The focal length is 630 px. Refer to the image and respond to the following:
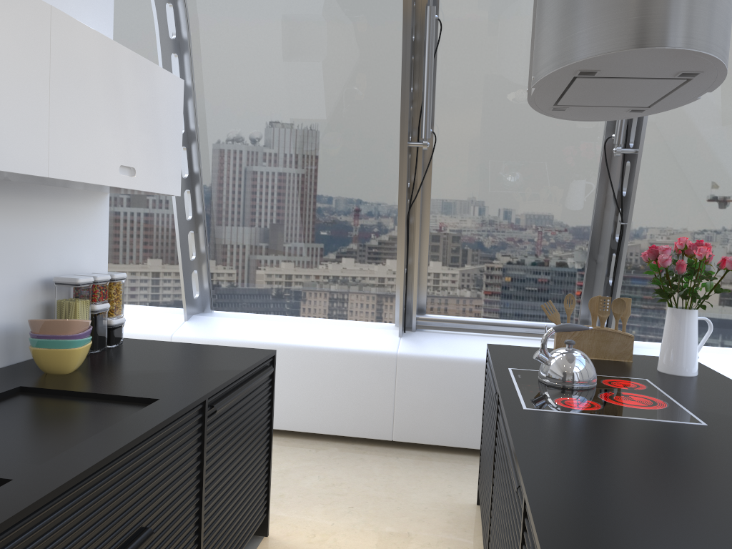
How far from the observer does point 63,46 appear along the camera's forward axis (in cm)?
197

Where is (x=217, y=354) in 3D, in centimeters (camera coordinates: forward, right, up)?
(268, -63, -34)

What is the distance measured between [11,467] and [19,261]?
118 cm

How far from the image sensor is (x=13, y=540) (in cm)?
118

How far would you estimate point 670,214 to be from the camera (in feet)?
13.2

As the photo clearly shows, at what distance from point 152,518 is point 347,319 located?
2.95m

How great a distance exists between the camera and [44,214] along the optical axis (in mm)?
2458

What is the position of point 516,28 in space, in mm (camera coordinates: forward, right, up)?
(3809, 904, 1476)

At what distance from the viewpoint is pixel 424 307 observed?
449 centimetres

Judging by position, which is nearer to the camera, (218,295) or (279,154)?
(279,154)

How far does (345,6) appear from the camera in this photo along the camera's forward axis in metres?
3.90

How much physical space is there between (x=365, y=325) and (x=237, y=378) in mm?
2237

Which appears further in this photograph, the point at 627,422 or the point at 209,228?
the point at 209,228

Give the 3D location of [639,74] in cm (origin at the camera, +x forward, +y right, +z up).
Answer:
(199, 86, 63)

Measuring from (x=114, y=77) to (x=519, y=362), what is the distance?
6.60ft

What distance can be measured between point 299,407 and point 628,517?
3098 millimetres

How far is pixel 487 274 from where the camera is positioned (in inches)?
172

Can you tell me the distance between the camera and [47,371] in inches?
86.1

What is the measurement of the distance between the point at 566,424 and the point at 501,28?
2.73 metres

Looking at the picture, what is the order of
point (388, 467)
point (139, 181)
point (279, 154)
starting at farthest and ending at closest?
point (279, 154) → point (388, 467) → point (139, 181)

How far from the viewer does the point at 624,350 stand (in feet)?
9.80

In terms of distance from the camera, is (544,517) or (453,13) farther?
(453,13)

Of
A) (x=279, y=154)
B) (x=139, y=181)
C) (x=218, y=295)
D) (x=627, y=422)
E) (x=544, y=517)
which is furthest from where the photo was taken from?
(x=218, y=295)
